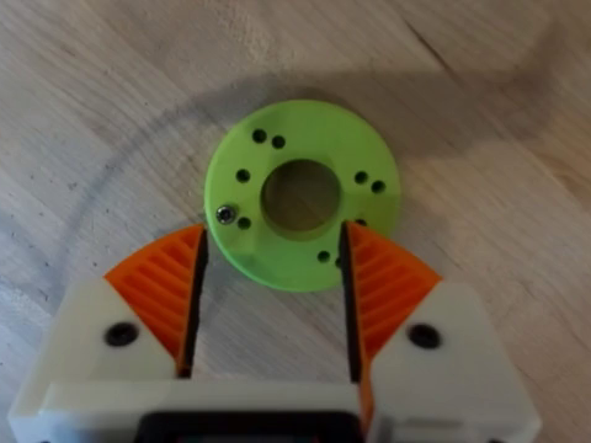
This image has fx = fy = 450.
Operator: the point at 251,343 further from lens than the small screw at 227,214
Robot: Yes.
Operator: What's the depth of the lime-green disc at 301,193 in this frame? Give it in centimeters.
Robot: Approximately 22.2 centimeters.
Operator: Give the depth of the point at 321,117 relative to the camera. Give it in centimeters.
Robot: Approximately 19.9 centimeters.
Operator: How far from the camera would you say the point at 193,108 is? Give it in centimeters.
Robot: Approximately 21.2 centimeters.
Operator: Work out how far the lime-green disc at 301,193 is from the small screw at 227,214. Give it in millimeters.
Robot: Approximately 40 millimeters.
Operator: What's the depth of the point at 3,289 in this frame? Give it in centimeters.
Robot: Approximately 22.7 centimeters.
